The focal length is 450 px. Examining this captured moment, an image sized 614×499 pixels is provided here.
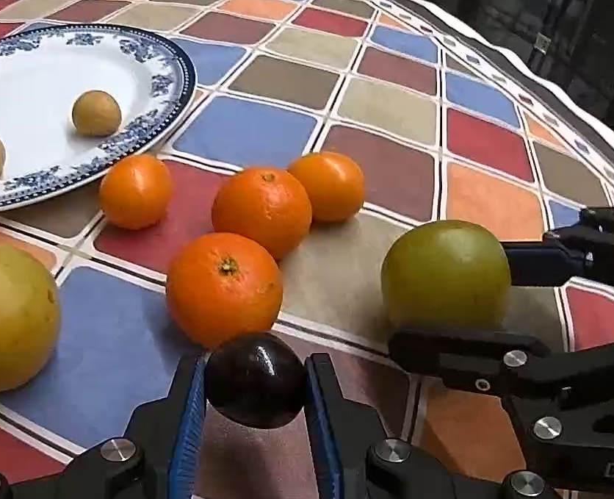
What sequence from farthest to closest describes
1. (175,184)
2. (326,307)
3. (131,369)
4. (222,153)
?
(222,153)
(175,184)
(326,307)
(131,369)

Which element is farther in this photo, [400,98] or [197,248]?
[400,98]

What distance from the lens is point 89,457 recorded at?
6.8 centimetres

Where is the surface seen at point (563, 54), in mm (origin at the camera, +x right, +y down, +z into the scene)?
(788, -575, 1111)

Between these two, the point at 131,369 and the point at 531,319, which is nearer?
the point at 131,369

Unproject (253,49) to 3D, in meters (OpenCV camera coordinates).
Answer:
(-0.039, -0.155, 0.325)

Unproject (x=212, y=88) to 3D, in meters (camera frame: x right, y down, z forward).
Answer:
(-0.060, -0.105, 0.276)

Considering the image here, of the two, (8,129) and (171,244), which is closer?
(171,244)

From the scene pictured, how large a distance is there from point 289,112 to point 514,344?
199mm

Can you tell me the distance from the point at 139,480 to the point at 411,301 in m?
0.106

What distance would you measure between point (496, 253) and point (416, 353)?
0.046 metres

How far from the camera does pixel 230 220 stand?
0.168 m

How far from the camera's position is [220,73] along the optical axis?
29.2 centimetres

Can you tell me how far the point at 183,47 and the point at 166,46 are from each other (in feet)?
0.118

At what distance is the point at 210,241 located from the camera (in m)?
0.148

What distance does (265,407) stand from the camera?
0.108 m

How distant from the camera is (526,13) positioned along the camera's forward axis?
115.9 cm

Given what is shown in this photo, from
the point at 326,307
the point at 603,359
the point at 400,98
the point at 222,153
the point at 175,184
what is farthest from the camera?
the point at 400,98

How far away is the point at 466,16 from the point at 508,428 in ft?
5.076

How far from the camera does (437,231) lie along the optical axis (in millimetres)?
154

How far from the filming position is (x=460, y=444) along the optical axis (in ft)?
0.485

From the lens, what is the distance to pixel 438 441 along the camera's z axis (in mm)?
148

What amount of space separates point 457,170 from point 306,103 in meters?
0.104
